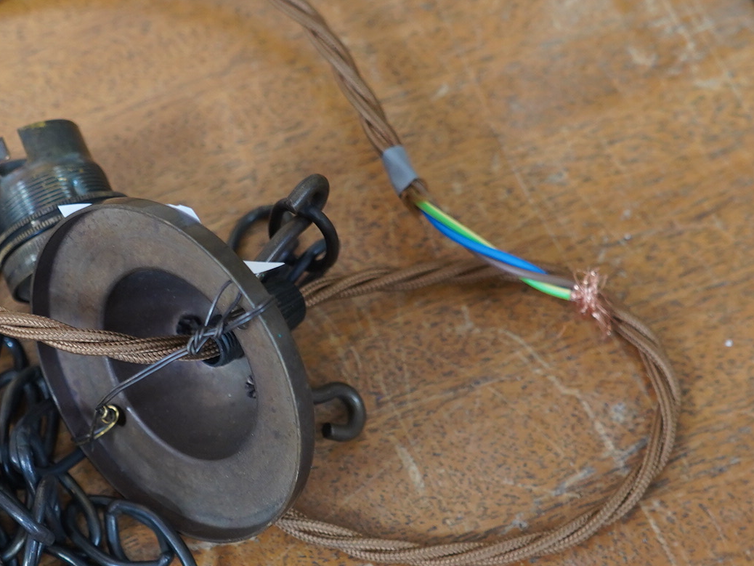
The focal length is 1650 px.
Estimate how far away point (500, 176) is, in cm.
55.3
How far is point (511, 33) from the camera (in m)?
0.58
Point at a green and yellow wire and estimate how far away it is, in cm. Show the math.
Pixel: (492, 251)
Endpoints: (414, 203), (571, 297)
Size in pixels = √((571 - 414)² + (297 - 203)²) = 183 px
Real size ≈ 5.7 cm
Distance from the camera = focal length · real size / size in pixels = 1650 · 5.7 / 183 = 51.4 cm
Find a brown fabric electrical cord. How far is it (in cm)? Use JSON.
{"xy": [313, 295], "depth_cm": 50.3}
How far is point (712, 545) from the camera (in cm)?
50.0
